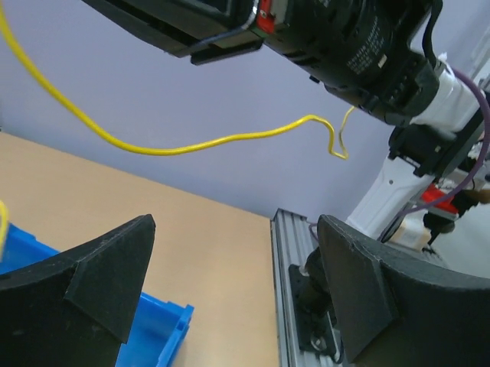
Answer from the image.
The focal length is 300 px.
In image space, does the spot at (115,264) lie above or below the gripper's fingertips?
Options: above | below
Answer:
below
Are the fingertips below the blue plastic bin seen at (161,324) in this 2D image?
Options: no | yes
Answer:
no
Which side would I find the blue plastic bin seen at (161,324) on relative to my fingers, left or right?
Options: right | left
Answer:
left
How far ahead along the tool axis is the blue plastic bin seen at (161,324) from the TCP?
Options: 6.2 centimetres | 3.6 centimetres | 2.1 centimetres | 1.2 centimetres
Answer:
3.6 centimetres
